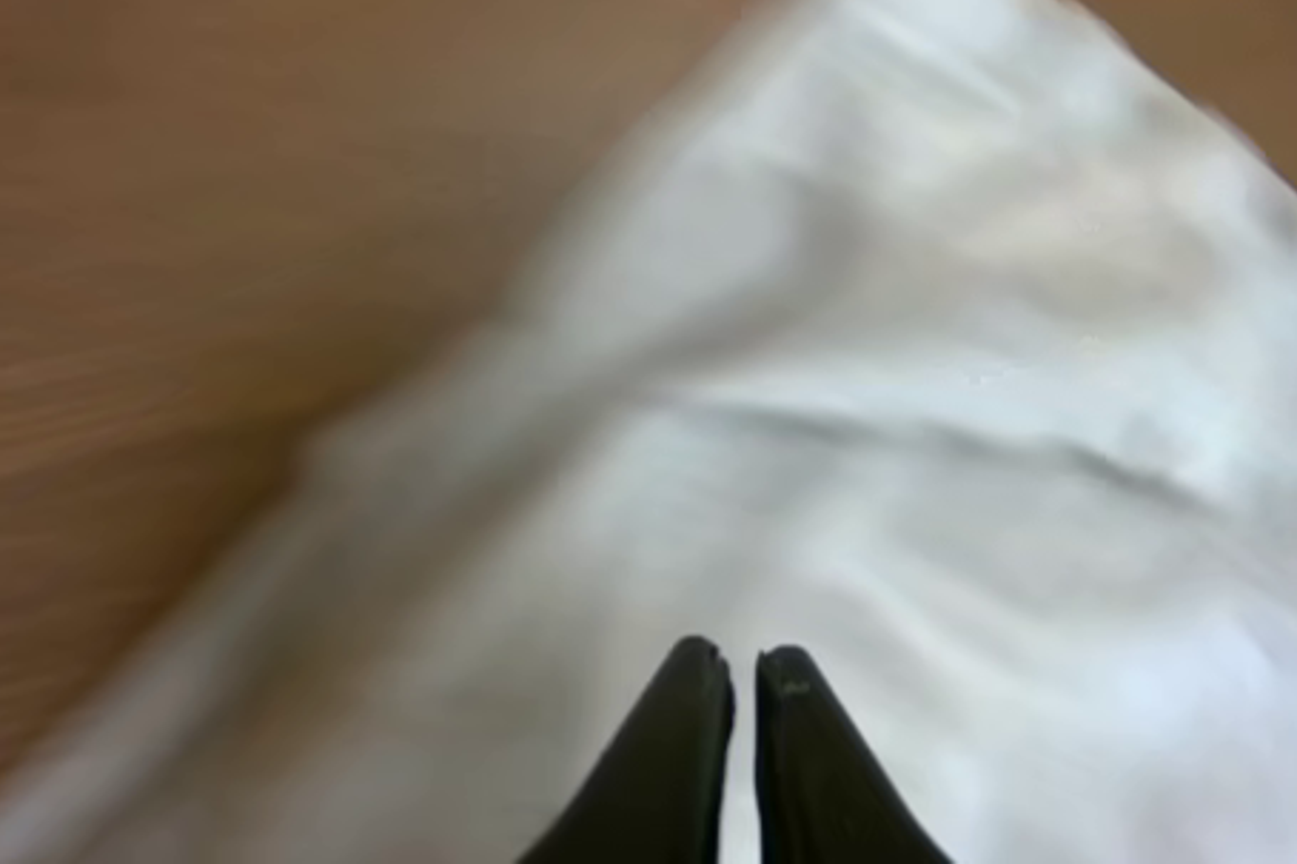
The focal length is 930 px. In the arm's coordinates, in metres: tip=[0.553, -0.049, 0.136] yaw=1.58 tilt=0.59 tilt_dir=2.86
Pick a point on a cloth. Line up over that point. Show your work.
Cloth: pixel (947, 394)
Spot straight below the gripper: (630, 546)
Error right in the picture ≈ 0.085 m
Error up in the picture ≈ 0.041 m
Picture right, in the arm's axes = (cos(yaw), sin(yaw)) = (cos(1.58), sin(1.58)) = (-0.009, 1.000)
Picture up, in the arm's axes = (-sin(yaw), cos(yaw)) = (-1.000, -0.009)
Move = error right × picture right + error up × picture up = 0.085 × (-0.009, 1.000) + 0.041 × (-1.000, -0.009) = (-0.042, 0.085) m
New position = tip + move = (0.553, -0.049) + (-0.042, 0.085) = (0.511, 0.036) m
Distance to move = √((-0.042)² + 0.085²) = 0.095 m
Lined up already (within 0.02 m)? 0.095 ≥ 0.02, so no
